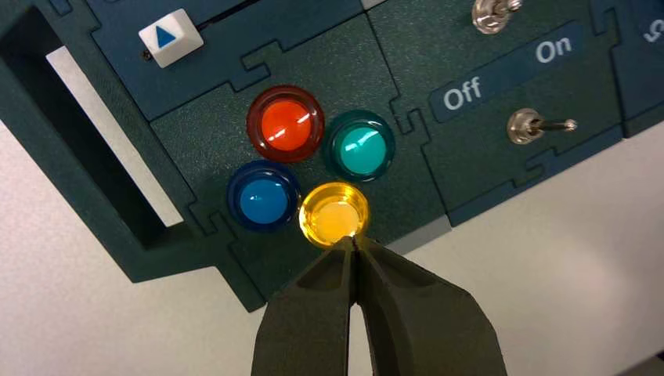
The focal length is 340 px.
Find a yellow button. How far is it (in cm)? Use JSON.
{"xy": [333, 214], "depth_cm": 15.3}
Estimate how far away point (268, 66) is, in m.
0.139
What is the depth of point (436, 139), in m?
0.157
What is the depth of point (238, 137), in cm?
14.4
